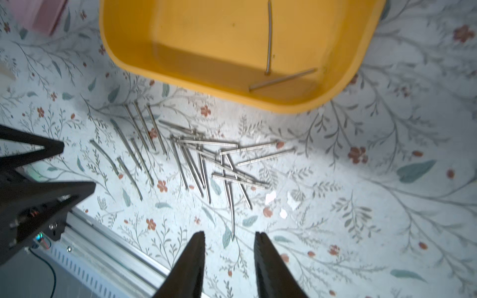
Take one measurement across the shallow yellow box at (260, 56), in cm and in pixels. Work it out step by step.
Real span ≈ 23.5 cm
Edge pixels: (109, 56), (364, 56)
Span in pixels = 364 − 109 = 255 px
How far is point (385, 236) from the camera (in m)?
0.179
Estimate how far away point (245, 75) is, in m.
0.202
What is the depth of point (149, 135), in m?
0.249
